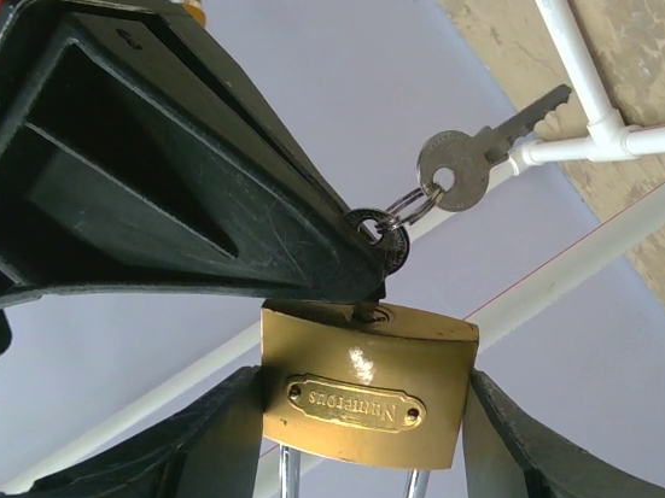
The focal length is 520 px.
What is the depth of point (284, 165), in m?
0.119
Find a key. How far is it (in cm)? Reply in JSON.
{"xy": [464, 153], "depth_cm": 12.7}
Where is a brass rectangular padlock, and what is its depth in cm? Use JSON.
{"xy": [363, 379], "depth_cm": 13.1}
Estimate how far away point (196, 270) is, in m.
0.128
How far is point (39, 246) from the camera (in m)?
0.126
